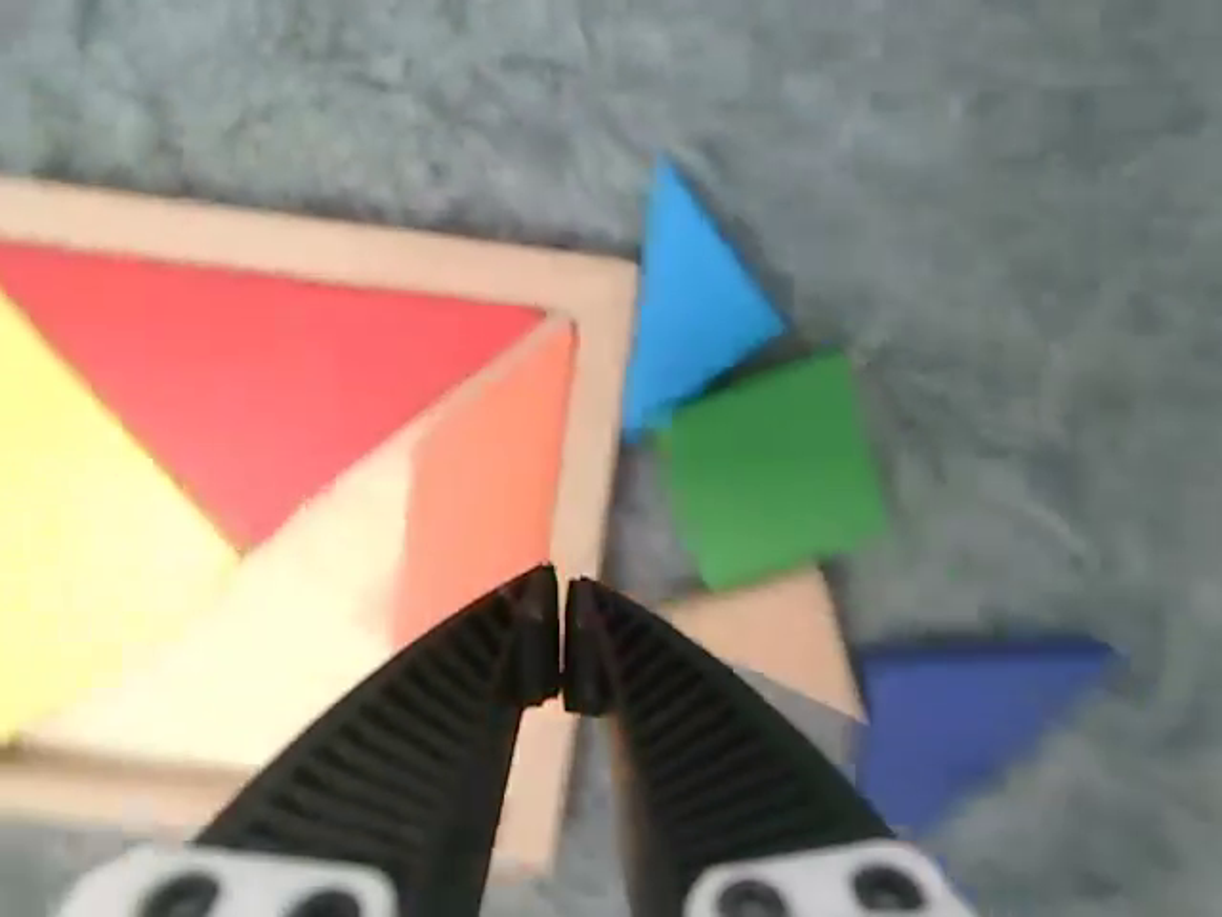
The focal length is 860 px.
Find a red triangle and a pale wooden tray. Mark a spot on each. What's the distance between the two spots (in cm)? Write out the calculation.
Red triangle: at (266, 381), depth: about 15.1 cm
Pale wooden tray: at (602, 365), depth: about 15.2 cm
Difference across the image: about 5.9 cm
Depth difference = 15.2 - 15.1 = 0.1 cm
Total distance = sqrt(difference across the image^2 + depth difference^2) = sqrt(5.9^2 + 0.1^2) = 5.9 cm
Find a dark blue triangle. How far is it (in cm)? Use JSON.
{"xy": [967, 709], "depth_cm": 17.2}
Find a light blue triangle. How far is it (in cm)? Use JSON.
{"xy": [694, 306], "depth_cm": 15.0}
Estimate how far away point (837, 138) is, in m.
0.149
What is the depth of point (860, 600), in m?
0.171
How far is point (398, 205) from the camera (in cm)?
15.3
